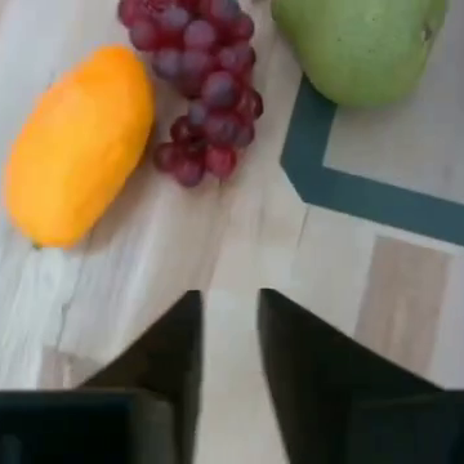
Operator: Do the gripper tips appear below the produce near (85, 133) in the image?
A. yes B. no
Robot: A
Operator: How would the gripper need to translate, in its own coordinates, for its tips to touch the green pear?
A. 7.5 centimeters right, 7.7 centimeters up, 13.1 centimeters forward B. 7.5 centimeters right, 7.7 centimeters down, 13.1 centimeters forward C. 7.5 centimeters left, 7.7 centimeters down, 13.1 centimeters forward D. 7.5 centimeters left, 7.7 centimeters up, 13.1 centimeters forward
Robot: A
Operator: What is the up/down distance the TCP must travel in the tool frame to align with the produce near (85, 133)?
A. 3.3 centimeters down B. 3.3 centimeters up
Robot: B
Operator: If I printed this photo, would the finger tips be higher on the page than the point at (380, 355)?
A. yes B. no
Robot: A
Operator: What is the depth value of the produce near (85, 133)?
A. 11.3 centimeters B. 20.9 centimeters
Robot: B
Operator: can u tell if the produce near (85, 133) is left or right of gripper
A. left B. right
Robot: A
